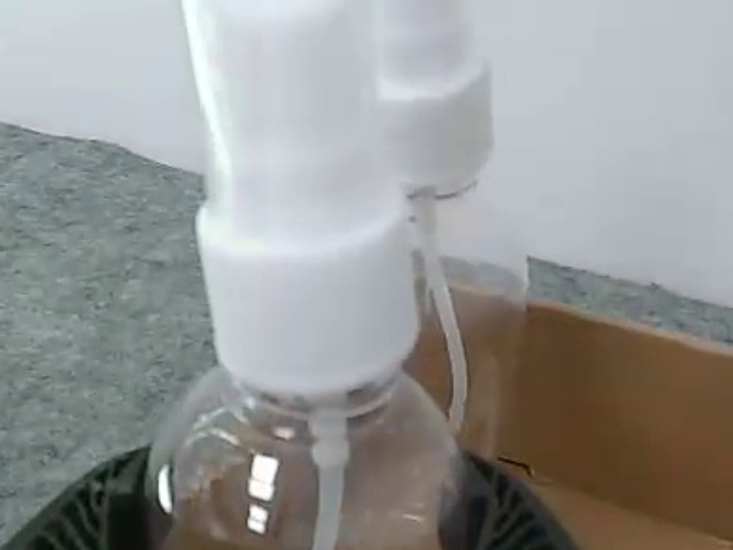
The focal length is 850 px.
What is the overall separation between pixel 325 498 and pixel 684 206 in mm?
227

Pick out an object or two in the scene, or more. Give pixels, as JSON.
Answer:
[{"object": "clear round-shouldered bottle", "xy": [257, 498]}]

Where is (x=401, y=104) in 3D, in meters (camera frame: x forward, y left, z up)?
(0.131, -0.005, 0.026)

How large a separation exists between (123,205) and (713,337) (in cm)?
22.5

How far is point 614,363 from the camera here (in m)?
0.208

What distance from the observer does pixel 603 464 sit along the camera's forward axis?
8.83 inches

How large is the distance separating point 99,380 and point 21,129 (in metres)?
0.187

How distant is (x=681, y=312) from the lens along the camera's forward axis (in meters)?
0.305

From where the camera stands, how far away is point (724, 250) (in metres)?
0.302

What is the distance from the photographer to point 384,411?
11.2 cm

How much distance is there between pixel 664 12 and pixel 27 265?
0.230 meters

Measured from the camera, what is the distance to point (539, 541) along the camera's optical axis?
0.105 meters

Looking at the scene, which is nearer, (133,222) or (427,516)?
(427,516)

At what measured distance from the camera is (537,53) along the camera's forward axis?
0.962 feet

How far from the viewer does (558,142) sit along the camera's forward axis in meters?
0.306

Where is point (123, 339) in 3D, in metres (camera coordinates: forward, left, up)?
(0.274, 0.079, -0.021)

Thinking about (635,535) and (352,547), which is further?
(635,535)

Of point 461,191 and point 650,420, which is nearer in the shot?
point 461,191
